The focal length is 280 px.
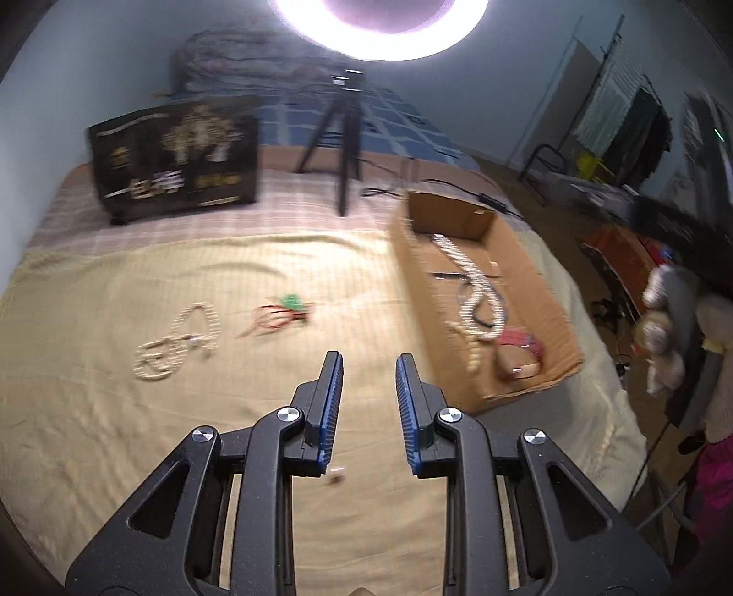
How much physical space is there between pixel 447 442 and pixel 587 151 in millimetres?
2421

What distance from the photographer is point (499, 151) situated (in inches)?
71.70

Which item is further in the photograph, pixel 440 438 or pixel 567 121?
pixel 567 121

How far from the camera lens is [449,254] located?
1.193 ft

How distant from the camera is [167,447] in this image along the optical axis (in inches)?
6.08

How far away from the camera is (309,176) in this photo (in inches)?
16.83

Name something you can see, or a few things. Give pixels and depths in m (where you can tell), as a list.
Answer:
- red-strapped watch (520, 351): 0.237 m
- long pearl necklace (477, 294)
- cardboard box (541, 284): 0.310 m
- green pendant (292, 302): 0.270 m
- small bead necklace (177, 342)
- black printed bag (177, 158): 0.257 m

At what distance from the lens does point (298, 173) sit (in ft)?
1.402

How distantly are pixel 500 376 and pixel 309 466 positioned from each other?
10.25 inches

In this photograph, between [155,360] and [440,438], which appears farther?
[155,360]

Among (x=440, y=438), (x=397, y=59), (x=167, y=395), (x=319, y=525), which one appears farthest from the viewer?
(x=397, y=59)

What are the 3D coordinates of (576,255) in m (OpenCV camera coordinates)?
(1.224, -0.200, 1.316)

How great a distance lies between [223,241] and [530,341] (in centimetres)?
33.9

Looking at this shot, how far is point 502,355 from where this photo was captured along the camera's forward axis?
242 mm

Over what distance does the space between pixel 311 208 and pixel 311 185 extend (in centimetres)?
6.1

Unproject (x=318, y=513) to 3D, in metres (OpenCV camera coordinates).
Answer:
(-0.037, 0.168, 0.160)

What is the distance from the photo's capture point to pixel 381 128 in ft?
2.406

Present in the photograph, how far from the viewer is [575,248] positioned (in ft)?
4.504
